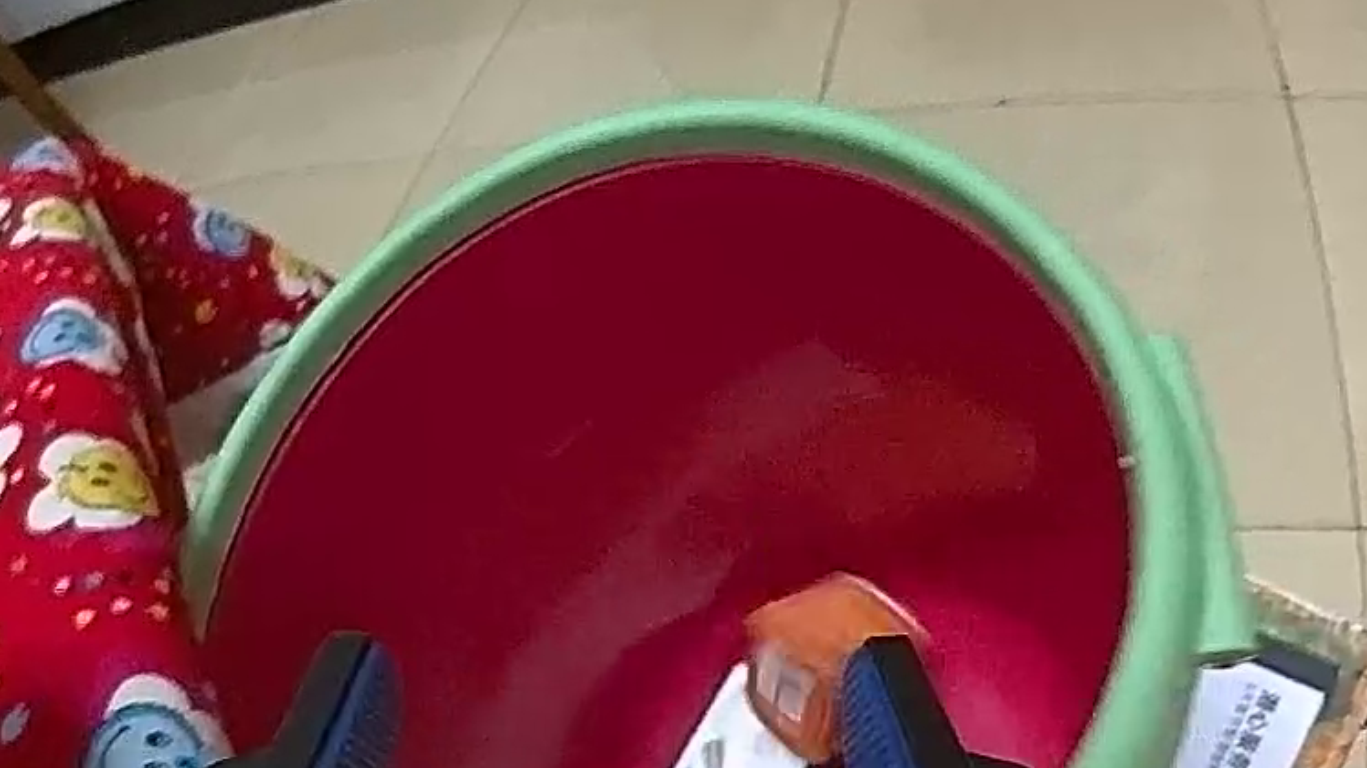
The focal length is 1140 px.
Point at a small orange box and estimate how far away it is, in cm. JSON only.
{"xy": [801, 640], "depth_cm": 41.0}
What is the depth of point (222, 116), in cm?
172.3
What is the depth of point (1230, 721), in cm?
36.9
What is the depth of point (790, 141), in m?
0.28
